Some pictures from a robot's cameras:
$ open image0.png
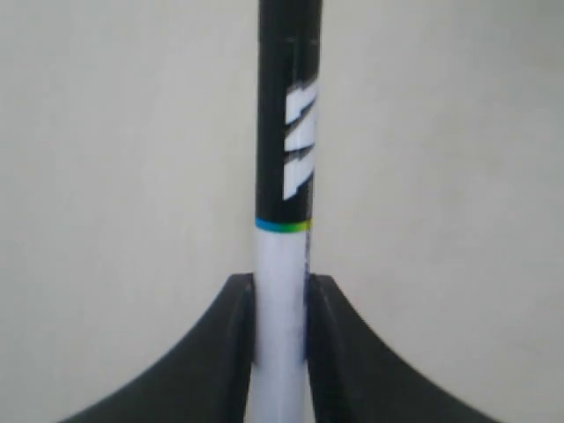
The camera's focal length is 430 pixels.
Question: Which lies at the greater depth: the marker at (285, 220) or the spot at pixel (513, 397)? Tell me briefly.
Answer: the spot at pixel (513, 397)

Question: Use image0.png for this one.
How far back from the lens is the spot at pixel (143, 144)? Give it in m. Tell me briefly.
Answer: Roughly 0.224 m.

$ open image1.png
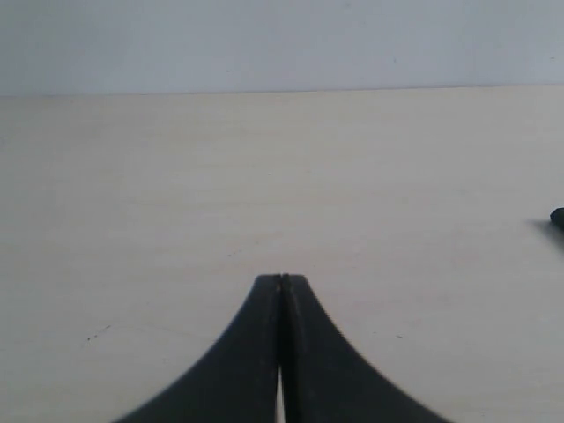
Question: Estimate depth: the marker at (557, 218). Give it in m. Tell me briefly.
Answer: 0.410 m, roughly.

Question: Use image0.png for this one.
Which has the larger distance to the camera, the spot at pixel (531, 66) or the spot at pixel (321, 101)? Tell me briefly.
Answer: The spot at pixel (321, 101), by depth.

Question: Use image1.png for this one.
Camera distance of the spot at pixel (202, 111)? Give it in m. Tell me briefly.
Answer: Maybe 0.618 m.

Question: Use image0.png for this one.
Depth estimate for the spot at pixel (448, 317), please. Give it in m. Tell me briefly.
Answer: The camera is 0.149 m from the spot at pixel (448, 317).

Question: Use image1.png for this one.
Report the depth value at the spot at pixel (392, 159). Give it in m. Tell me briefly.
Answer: Roughly 0.507 m.

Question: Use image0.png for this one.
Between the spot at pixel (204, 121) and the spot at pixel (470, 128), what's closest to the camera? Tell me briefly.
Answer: The spot at pixel (470, 128), it seems.

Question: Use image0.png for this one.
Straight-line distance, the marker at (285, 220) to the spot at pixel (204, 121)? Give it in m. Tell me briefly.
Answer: approx 0.108 m

